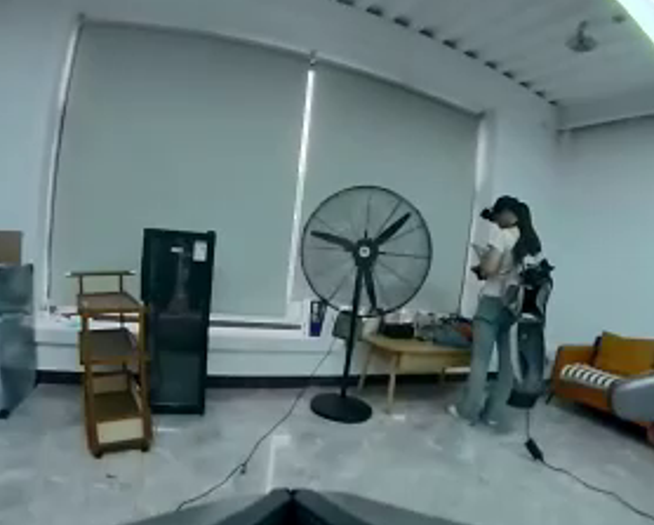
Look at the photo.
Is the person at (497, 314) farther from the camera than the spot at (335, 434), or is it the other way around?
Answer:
The person at (497, 314)
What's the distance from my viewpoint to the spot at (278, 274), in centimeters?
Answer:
267.4 cm
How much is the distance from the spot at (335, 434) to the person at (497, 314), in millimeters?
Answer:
1304 mm
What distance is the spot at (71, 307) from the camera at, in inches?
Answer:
81.4 in
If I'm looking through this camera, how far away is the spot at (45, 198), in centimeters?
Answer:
191.0 cm
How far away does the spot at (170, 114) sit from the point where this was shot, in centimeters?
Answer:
229.6 cm
